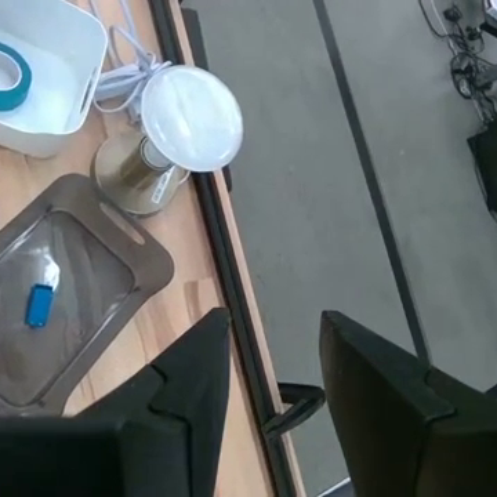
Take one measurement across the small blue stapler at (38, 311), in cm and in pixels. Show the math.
True size ~ 4.2 cm
Edges: (35, 328), (43, 284)
Size in the image = sqrt((43 - 35)**2 + (328 - 284)**2) = 45 px
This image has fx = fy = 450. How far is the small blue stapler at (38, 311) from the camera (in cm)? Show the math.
Distance = focal length * true size / size in the image = 450 * 4.2 / 45 = 42.0 cm
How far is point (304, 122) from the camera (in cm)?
199.9
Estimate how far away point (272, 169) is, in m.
1.838
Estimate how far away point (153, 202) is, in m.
0.510
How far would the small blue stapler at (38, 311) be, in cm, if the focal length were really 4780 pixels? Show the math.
Distance = focal length * true size / size in the image = 4780 * 4.2 / 45 = 446.1 cm
